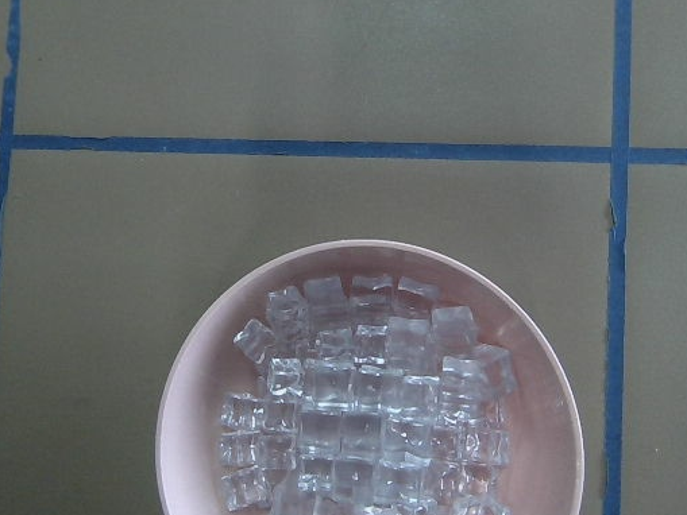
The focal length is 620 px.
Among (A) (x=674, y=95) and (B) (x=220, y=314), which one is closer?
(B) (x=220, y=314)

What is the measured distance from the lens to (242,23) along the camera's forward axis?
413 mm

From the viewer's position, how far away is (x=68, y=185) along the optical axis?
0.422 meters

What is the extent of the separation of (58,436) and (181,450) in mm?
142

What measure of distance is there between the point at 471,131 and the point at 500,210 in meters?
0.054

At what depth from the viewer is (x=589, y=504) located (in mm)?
379

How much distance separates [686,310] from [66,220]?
15.76 inches

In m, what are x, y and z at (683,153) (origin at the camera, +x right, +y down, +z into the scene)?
(0.208, -0.064, 0.380)

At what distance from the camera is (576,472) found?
28.8cm

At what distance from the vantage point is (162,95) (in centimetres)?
41.7

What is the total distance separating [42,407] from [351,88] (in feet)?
0.968

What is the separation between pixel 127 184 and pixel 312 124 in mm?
131

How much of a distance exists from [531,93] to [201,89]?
0.215 meters

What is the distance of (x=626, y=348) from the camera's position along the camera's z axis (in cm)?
38.0

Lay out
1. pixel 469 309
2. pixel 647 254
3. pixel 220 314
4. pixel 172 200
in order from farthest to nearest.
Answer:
pixel 172 200 → pixel 647 254 → pixel 469 309 → pixel 220 314

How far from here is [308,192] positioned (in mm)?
404

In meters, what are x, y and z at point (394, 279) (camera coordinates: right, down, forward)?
(0.029, 0.013, 0.352)

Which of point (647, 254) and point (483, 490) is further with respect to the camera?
point (647, 254)

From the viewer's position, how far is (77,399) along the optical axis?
41.6 centimetres

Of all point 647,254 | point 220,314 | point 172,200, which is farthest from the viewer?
point 172,200

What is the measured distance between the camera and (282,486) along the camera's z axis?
0.349 metres

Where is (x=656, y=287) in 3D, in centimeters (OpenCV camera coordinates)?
(19.0, 1.8, 37.9)

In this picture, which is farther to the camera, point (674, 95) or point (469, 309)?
point (674, 95)
